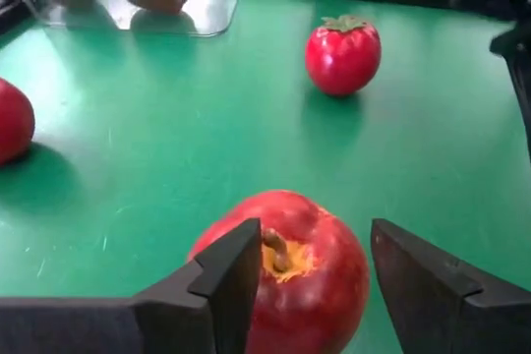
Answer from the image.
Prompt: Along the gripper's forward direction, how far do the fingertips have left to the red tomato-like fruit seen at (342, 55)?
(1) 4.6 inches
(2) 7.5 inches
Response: 2

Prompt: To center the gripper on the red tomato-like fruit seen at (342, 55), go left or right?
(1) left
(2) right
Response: 2

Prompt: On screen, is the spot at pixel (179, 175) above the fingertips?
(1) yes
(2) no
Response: 1

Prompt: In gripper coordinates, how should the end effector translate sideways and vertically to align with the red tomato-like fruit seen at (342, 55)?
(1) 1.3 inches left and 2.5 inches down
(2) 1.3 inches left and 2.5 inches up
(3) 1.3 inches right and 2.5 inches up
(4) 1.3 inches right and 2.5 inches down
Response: 3

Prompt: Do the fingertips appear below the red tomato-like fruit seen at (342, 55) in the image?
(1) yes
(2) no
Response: 1

